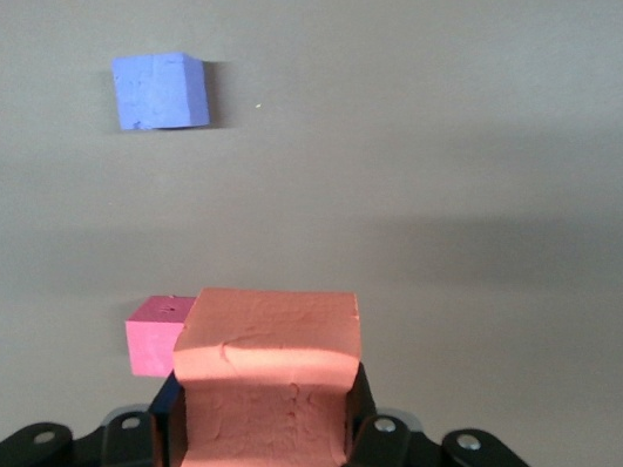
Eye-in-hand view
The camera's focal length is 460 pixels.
**Which side of the purple-blue cube at pixel (160, 88) would I tap, left or right as seen in the image, to move it closer to the orange block at pixel (266, 361)?**
left

**To tow the orange block at pixel (266, 361) over to the purple-blue cube at pixel (160, 88), which way should the robot drag it, right or left?**
left

**If the rule is 'grab the purple-blue cube at pixel (160, 88) unless it is closer to the camera than the orange block at pixel (266, 361)', should the purple-blue cube at pixel (160, 88) be grabbed?**
yes

